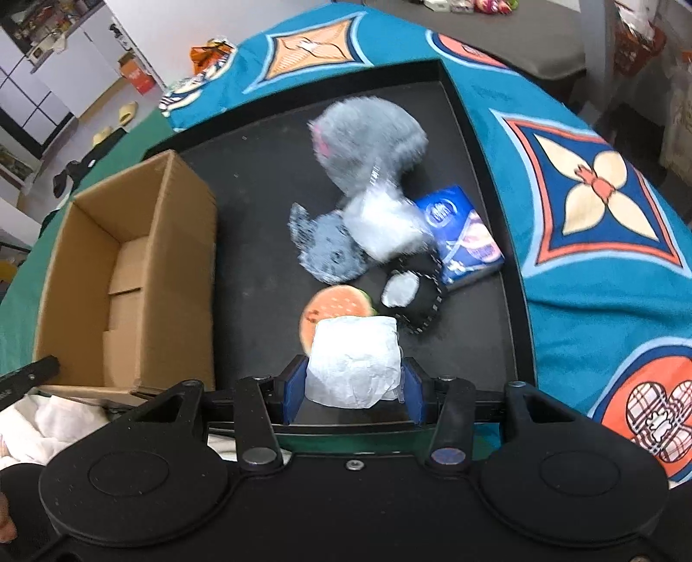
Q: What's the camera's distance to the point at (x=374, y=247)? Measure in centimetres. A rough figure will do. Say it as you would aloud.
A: twenty-two centimetres
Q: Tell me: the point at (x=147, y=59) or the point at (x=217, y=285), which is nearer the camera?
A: the point at (x=217, y=285)
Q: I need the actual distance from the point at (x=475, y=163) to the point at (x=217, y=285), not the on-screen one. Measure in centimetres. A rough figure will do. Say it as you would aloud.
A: twenty-six centimetres
